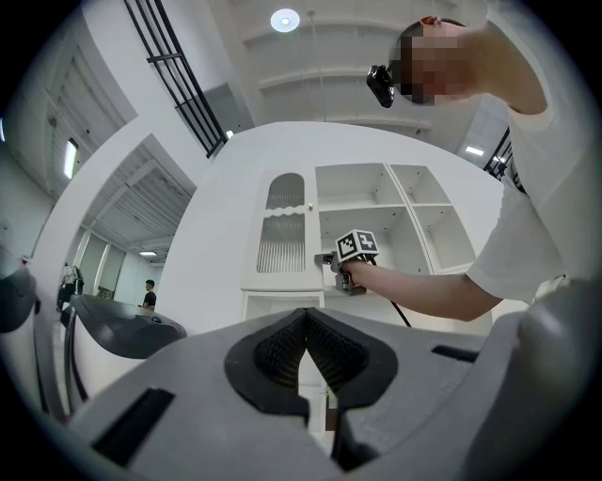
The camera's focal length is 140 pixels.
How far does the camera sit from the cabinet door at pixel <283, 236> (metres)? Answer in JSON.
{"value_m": 0.552}
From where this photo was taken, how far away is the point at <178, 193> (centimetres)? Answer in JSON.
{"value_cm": 167.3}
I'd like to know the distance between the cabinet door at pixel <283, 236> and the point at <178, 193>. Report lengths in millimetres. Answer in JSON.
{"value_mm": 2207}
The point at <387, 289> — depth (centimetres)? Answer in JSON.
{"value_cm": 28.9}
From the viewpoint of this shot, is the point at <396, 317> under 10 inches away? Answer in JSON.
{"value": false}
